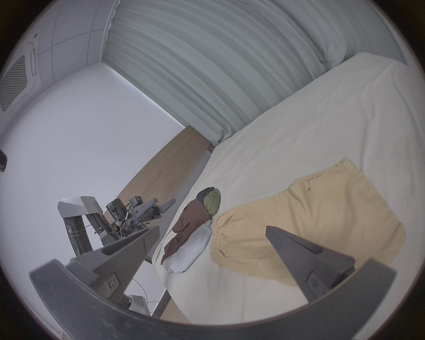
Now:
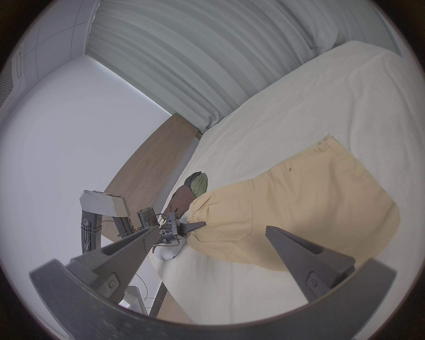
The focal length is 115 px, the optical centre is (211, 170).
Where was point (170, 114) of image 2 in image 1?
[183, 126]
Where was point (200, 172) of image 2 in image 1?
[213, 188]
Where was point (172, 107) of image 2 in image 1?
[185, 119]
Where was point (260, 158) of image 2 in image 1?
[275, 179]
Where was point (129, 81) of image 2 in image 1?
[144, 92]
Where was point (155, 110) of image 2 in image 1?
[169, 122]
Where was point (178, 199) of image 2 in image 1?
[190, 213]
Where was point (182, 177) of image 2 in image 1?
[193, 191]
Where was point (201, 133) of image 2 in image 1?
[213, 146]
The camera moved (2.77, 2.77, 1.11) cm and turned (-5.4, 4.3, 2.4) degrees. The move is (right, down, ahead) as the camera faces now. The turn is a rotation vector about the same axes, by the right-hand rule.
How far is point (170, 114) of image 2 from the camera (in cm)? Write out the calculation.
Match in image 1: (183, 126)
Lens distortion: too large to triangulate
Depth ≈ 136.4 cm
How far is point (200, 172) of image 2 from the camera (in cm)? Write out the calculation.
Match in image 1: (213, 188)
Lens distortion: small
Corrected for the turn = (213, 188) rotated by (5.4, -4.3, -2.4) degrees = (205, 177)
Parallax in x = 205 - 200 = 5 px, too small to triangulate
Depth ≈ 67.8 cm
